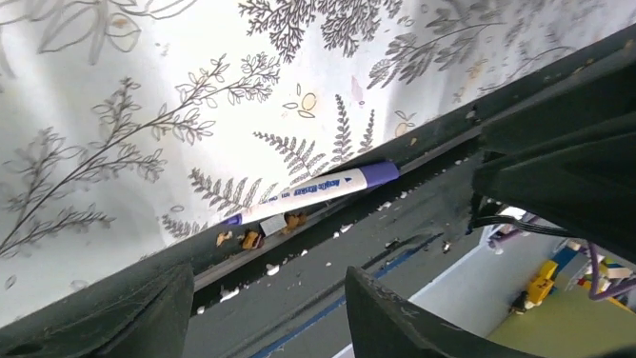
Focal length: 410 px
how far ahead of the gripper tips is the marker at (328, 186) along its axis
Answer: The marker at (328, 186) lies ahead of the gripper tips, along the gripper axis, by 7.3 cm.
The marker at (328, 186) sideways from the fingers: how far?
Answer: The lateral move that lines the hand up with the marker at (328, 186) is 3.2 cm to the right.
